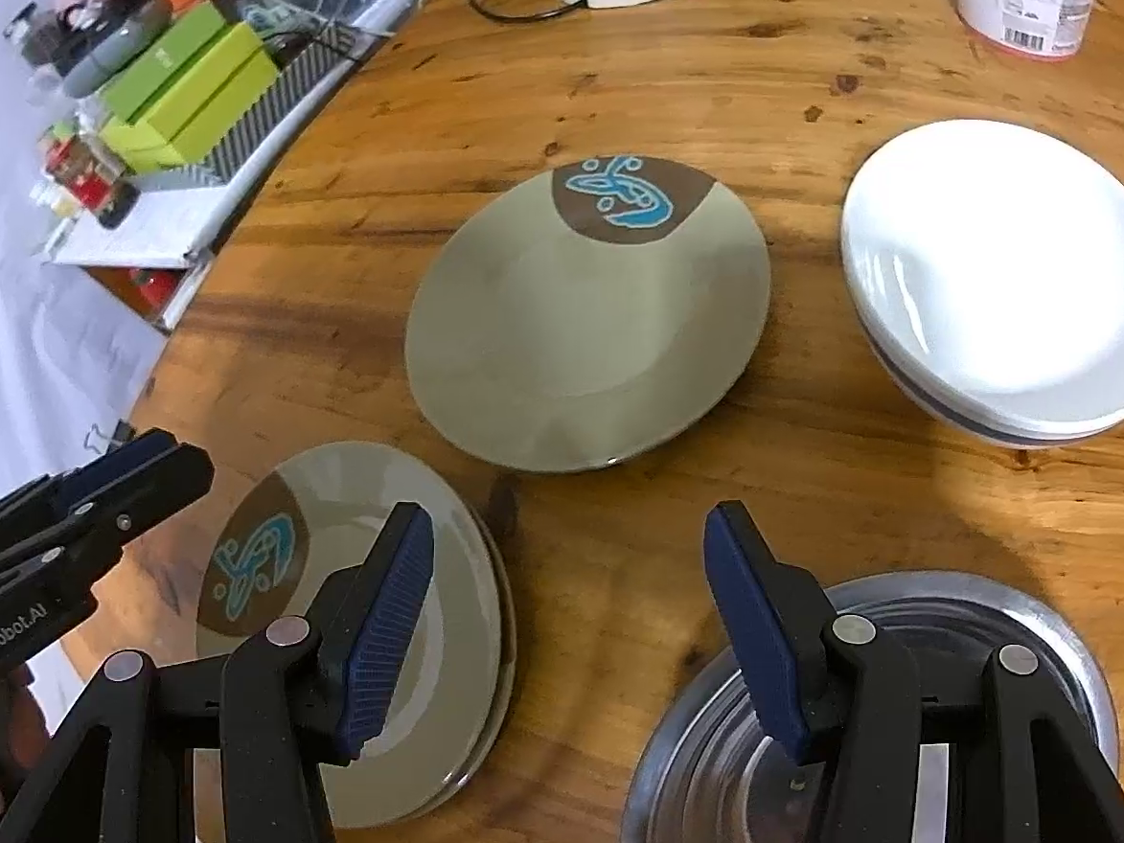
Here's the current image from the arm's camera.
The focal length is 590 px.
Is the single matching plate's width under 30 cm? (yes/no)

Yes

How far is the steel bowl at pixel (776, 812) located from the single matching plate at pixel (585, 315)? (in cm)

19.0 cm

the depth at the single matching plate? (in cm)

23.4 cm

